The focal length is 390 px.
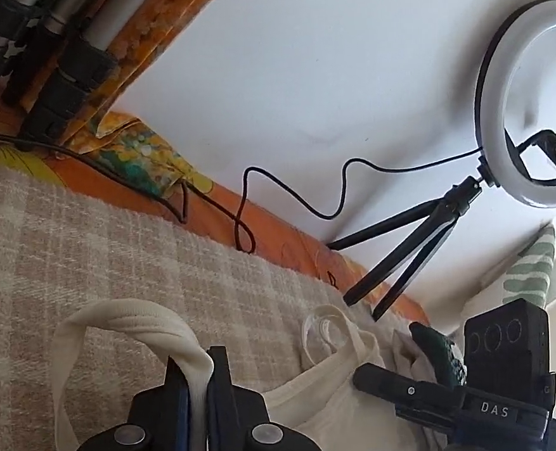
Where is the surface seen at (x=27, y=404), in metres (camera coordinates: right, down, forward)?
(-0.085, 0.063, 0.105)

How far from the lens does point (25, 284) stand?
0.440ft

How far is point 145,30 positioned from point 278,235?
0.805 feet

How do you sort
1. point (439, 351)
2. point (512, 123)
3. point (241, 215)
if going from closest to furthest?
point (241, 215) < point (439, 351) < point (512, 123)

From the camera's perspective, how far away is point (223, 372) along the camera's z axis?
0.327 feet

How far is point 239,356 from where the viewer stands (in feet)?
0.713

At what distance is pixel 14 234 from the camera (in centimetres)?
14.3

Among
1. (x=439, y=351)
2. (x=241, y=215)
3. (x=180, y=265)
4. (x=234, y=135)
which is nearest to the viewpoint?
(x=180, y=265)

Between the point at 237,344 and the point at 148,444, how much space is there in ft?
0.514

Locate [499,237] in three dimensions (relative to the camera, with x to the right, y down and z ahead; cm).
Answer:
(48.0, 1.5, 73.9)

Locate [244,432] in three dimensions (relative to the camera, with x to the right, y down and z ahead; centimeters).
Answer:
(-0.6, 4.5, 7.7)

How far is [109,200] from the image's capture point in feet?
0.704

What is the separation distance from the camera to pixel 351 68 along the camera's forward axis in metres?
0.304

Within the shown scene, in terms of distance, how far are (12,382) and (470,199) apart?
0.451 metres

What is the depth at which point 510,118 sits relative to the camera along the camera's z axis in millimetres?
424

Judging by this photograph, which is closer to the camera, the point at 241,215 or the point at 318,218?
the point at 241,215

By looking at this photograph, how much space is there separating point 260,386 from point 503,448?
169 millimetres

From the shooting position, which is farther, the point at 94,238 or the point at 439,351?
the point at 439,351

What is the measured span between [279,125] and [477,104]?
8.51 inches

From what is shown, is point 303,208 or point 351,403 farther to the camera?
point 303,208

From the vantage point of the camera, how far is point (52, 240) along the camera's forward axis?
16.0 cm

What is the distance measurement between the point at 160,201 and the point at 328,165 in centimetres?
19.6

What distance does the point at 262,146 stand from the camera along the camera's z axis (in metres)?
0.336
